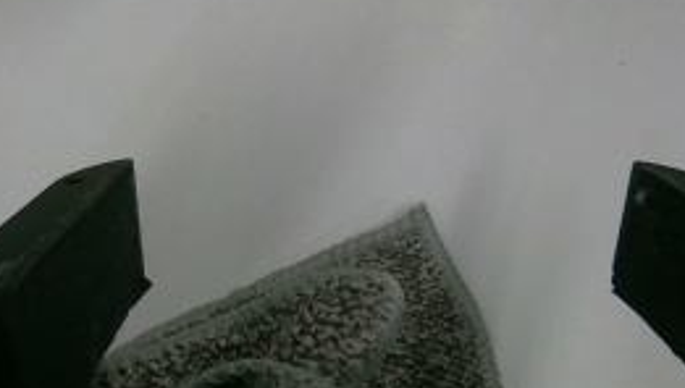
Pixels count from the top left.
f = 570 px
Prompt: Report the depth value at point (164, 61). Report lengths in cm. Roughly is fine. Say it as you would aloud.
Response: eighteen centimetres

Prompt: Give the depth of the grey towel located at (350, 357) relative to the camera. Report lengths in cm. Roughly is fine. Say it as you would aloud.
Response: eleven centimetres

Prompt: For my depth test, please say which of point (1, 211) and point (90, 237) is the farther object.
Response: point (1, 211)

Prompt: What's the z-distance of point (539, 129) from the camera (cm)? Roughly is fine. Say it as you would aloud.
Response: eighteen centimetres

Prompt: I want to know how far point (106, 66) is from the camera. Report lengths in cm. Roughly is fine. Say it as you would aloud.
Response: eighteen centimetres

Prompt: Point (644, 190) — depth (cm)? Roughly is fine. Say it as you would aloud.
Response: nine centimetres

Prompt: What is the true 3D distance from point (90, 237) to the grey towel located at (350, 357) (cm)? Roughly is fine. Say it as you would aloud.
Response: five centimetres

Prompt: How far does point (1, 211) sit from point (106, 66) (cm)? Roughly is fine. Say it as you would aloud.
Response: five centimetres

